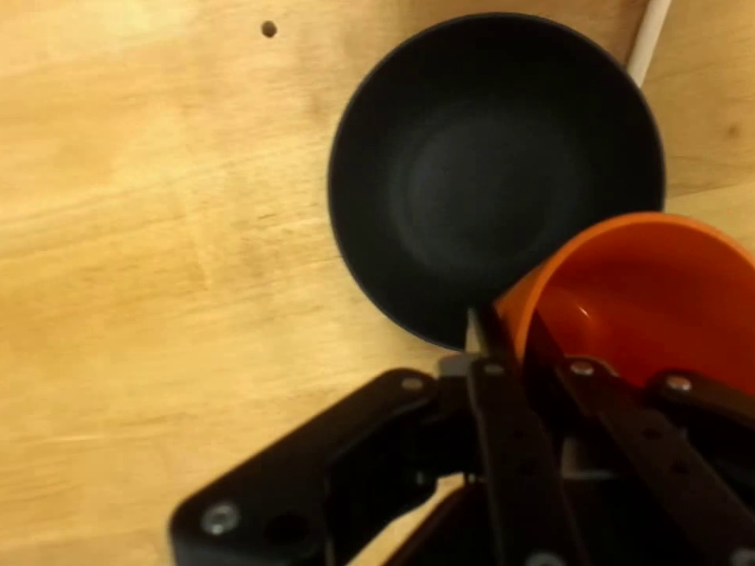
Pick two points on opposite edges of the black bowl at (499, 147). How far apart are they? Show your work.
True size ≈ 16.7 cm
Opposite edges: (343, 257), (619, 65)
Size in the image = √((619 − 343)² + (257 − 65)²) = 336 px
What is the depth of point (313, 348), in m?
0.378
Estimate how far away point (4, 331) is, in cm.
38.5
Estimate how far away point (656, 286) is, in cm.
19.2
